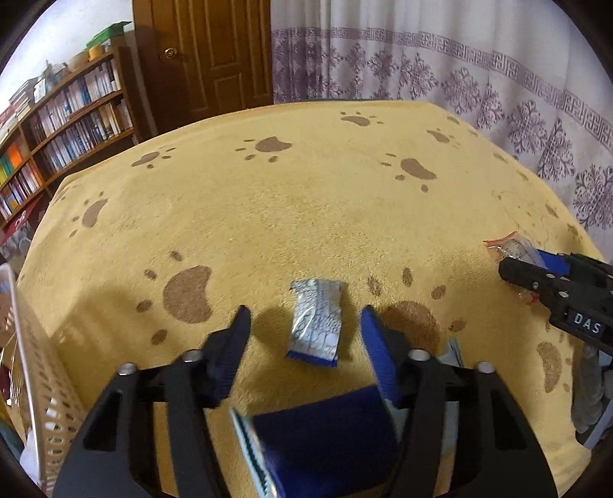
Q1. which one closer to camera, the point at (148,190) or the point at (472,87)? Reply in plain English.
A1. The point at (148,190), it seems.

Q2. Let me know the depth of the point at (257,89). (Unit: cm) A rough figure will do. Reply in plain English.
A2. That's 124 cm.

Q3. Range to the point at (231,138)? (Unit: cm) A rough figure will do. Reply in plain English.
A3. Estimated at 27 cm.

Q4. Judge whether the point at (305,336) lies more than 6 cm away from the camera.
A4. Yes

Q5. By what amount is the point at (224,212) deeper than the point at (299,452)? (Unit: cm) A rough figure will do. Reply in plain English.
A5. Looks like 11 cm.

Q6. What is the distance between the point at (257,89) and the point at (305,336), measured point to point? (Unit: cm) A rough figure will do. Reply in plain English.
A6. Estimated: 159 cm.

